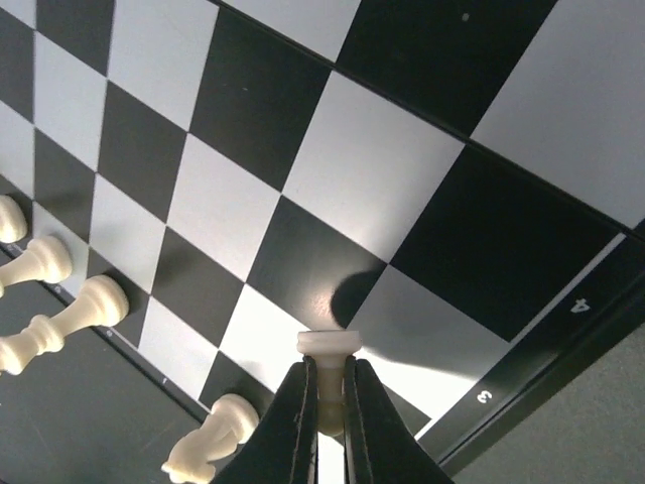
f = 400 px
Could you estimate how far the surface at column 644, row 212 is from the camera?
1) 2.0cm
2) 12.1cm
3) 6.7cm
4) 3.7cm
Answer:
3
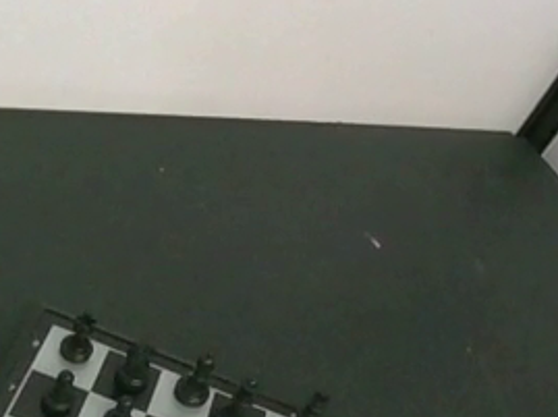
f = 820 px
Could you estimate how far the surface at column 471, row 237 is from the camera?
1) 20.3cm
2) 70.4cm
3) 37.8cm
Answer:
2
